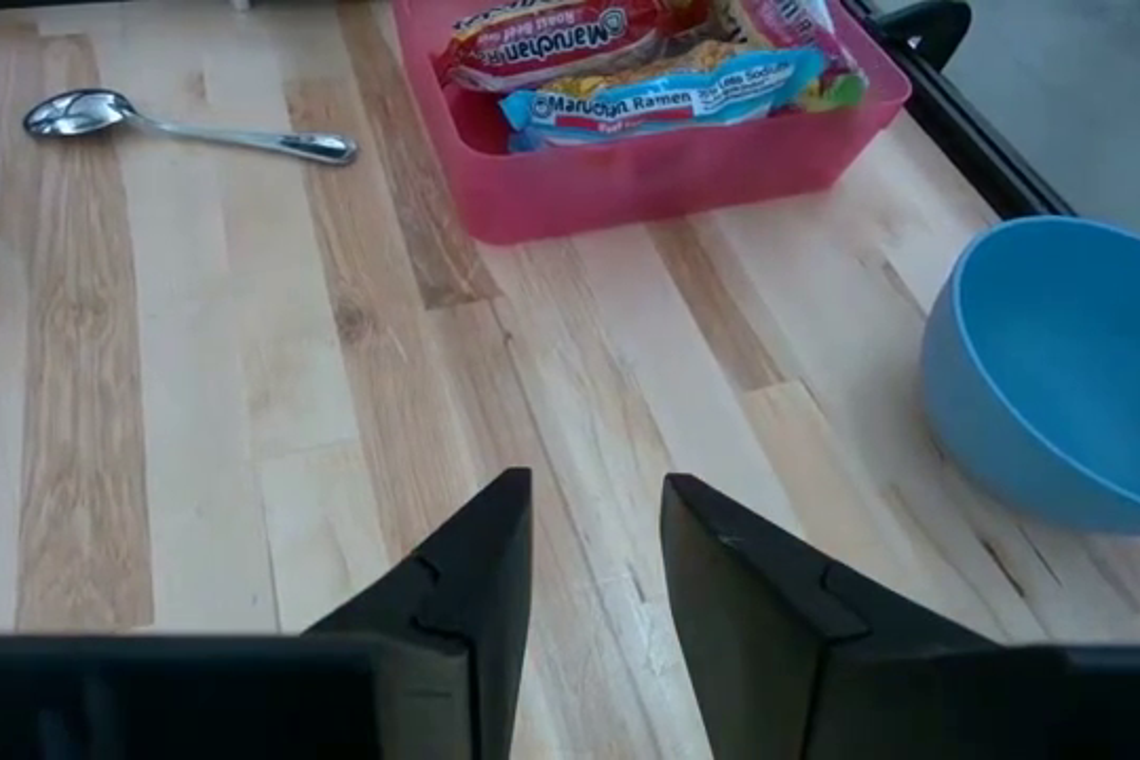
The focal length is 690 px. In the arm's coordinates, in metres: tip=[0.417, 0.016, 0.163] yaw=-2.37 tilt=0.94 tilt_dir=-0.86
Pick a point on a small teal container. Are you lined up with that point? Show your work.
Small teal container: at (1069, 328)
Spot straight below the gripper: (521, 689)
Offset right in the picture ≈ 0.269 m
Offset up in the picture ≈ 0.168 m
Picture right, in the arm's axes = (cos(yaw), sin(yaw)) = (cos(-2.37), sin(-2.37)) = (-0.717, -0.697)
Picture up, in the arm's axes = (-sin(yaw), cos(yaw)) = (0.697, -0.717)
Move = offset right · picture right + offset up · picture up = 0.269 · (-0.717, -0.697) + 0.168 · (0.697, -0.717) = (-0.076, -0.308) m
Target = tip + move = (0.417, 0.016) + (-0.076, -0.308) = (0.341, -0.292) m
Length of the move = √((-0.076)² + (-0.308)²) = 0.317 m
Lined up (within 0.02 m)? 0.317 ≥ 0.02, so no
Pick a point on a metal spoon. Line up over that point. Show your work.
Metal spoon: at (79, 112)
Spot straight below the gripper: (521, 689)
Offset right in the picture ≈ -0.249 m
Offset up in the picture ≈ 0.279 m
Picture right, in the arm's axes = (cos(yaw), sin(yaw)) = (cos(-2.37), sin(-2.37)) = (-0.717, -0.697)
Picture up, in the arm's axes = (-sin(yaw), cos(yaw)) = (0.697, -0.717)
Move = offset right · picture right + offset up · picture up = -0.249 · (-0.717, -0.697) + 0.279 · (0.697, -0.717) = (0.373, -0.026) m
Target = tip + move = (0.417, 0.016) + (0.373, -0.026) = (0.790, -0.010) m
Length of the move = √(0.373² + (-0.026)²) = 0.374 m
Lined up already (within 0.02 m)? 0.374 ≥ 0.02, so no
